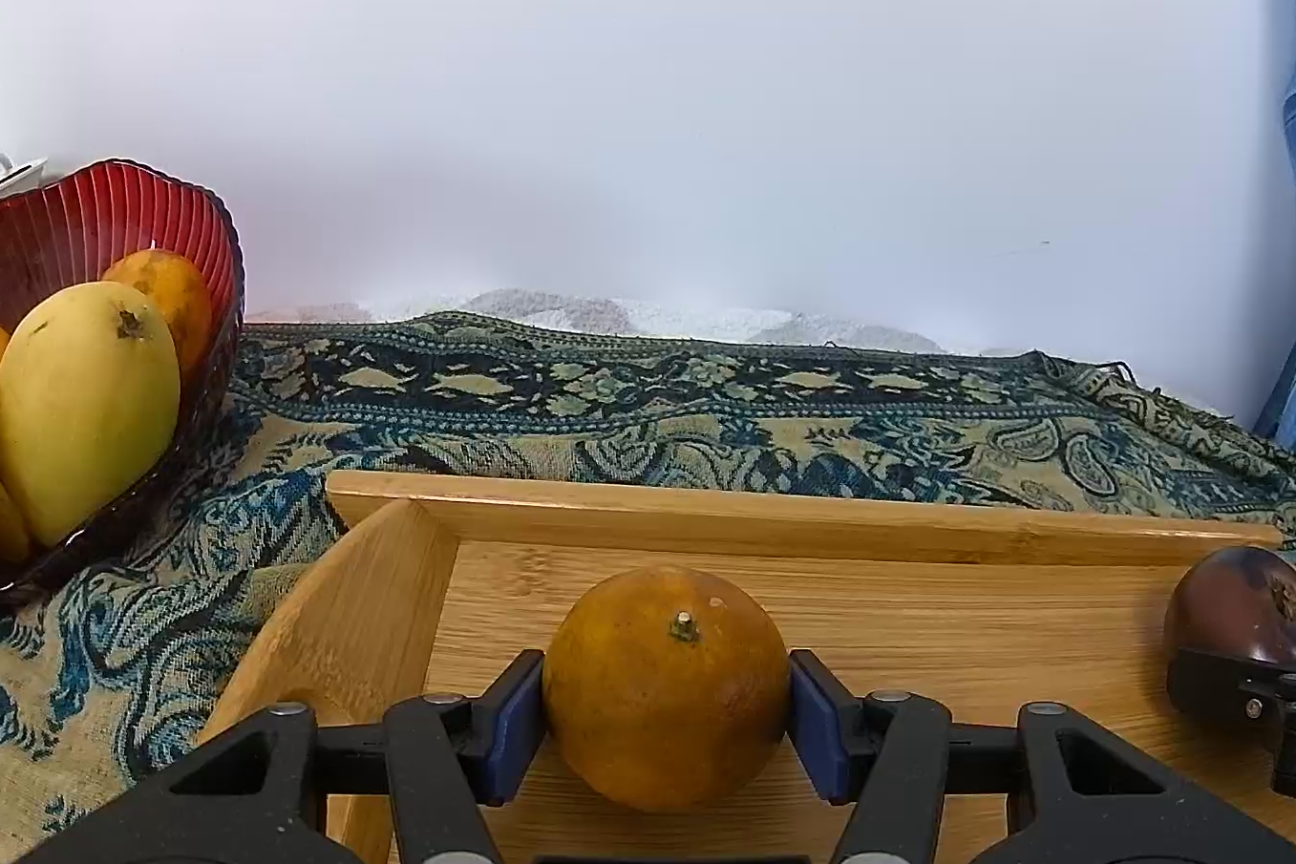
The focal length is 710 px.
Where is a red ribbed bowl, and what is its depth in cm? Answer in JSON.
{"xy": [140, 211], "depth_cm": 24.3}
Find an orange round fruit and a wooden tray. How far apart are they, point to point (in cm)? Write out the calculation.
Orange round fruit: pixel (666, 676), depth ≈ 12.1 cm
Wooden tray: pixel (454, 573), depth ≈ 19.9 cm
Difference across the image ≈ 6.2 cm
Depth difference = 19.9 - 12.1 = 7.8 cm
Total distance = sqrt(difference across the image^2 + depth difference^2) = sqrt(6.2^2 + 7.8^2) = 10.0 cm
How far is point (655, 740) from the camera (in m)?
0.120
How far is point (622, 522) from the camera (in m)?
0.209
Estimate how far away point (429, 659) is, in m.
0.176
